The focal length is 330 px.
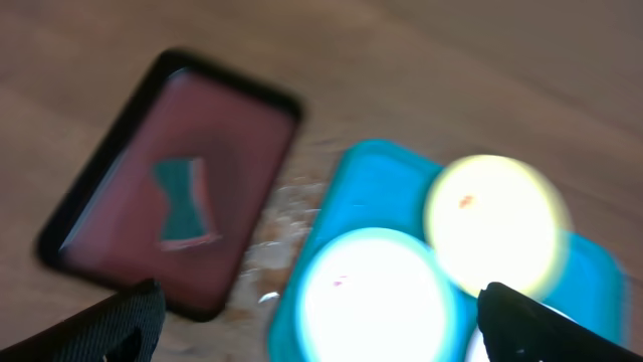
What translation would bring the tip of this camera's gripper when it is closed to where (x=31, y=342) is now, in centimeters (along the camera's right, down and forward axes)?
(-5.2, -0.4, -3.6)

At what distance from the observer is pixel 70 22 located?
0.408 metres

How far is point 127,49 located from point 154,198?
8.00 inches

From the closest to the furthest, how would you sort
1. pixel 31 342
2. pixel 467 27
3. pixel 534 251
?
pixel 31 342, pixel 534 251, pixel 467 27

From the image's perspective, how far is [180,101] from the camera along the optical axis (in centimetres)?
40.1

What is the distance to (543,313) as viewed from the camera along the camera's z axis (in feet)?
0.238

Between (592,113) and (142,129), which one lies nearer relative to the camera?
(142,129)

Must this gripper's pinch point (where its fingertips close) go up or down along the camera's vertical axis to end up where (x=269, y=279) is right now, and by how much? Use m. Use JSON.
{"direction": "down", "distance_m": 0.075}

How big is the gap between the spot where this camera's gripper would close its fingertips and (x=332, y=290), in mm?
290

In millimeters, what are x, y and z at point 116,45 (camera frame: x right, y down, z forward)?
(-263, -173, 411)

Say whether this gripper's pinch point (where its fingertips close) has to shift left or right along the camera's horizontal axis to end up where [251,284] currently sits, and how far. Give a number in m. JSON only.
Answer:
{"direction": "left", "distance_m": 0.078}

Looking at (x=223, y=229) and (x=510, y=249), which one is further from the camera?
(x=510, y=249)

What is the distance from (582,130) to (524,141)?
0.399 ft

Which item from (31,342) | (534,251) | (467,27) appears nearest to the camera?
(31,342)

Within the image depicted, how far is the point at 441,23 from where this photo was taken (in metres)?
0.536

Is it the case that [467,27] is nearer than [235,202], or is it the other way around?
[235,202]

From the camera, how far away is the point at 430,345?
0.374 meters

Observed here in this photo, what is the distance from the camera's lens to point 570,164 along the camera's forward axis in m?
0.504

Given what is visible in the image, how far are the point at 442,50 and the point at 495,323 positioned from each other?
52.1cm

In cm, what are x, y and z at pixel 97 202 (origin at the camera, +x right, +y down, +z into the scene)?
(-24.2, 2.2, 34.7)

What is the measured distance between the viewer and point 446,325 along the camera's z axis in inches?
15.12

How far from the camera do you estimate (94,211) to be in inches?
13.55

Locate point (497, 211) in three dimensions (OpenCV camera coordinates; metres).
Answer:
(0.237, 0.040, 0.440)

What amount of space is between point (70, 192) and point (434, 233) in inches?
15.79

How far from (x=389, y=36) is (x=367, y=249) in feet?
1.092

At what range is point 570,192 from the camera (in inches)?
19.18

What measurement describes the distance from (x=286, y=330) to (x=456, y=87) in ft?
1.381
